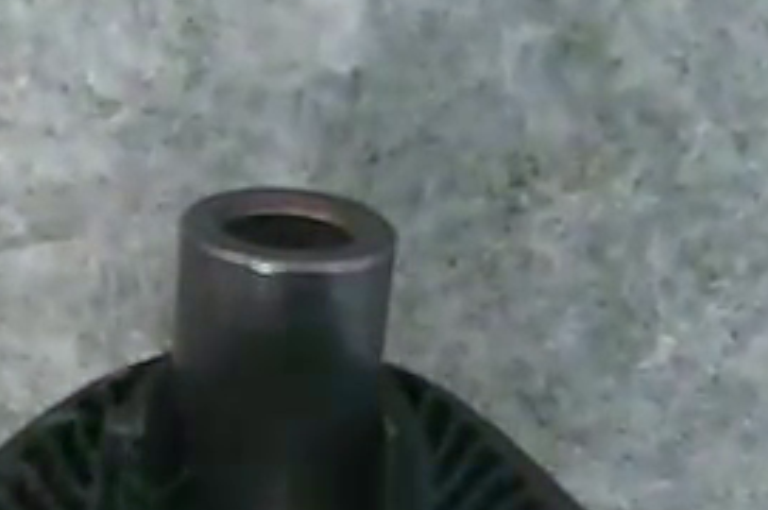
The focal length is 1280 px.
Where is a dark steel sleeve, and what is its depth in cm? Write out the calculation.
Location: (284, 270)
Endpoints: (172, 401), (378, 414)
Span in pixels = sqrt((378 - 172)**2 + (414 - 401)**2) = 206 px
Real span ~ 1.9 cm
Depth = focal length * real span / span in pixels = 1280 * 1.9 / 206 = 11.8 cm
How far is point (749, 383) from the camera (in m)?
0.147
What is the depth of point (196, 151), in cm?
14.1
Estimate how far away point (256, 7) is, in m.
0.140
